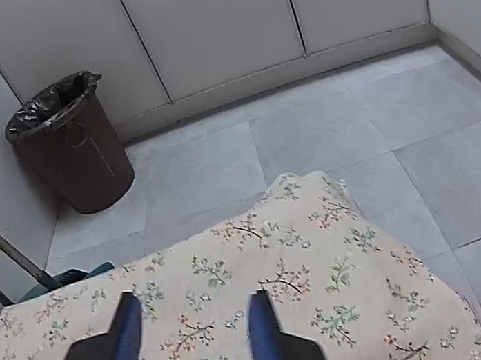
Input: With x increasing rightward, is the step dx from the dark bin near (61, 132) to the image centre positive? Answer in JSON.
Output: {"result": "yes"}
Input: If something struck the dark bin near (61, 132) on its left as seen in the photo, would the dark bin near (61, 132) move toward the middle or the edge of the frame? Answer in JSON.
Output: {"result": "the middle"}
